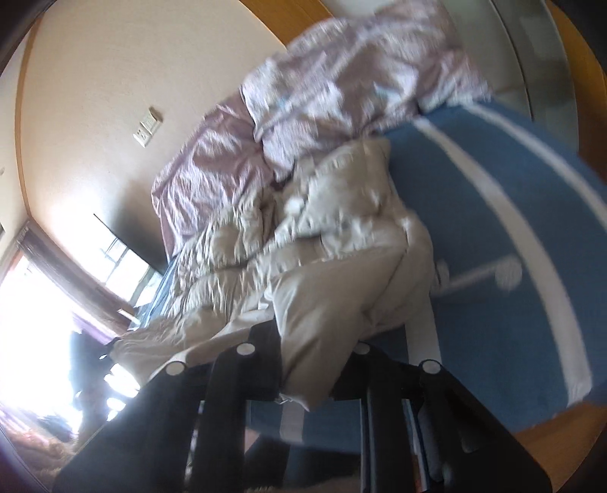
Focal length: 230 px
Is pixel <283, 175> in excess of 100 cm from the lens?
no
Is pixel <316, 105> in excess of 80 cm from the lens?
no
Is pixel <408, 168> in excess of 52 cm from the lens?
no
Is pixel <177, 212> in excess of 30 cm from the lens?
yes
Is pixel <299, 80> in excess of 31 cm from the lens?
yes
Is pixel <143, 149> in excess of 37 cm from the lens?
yes
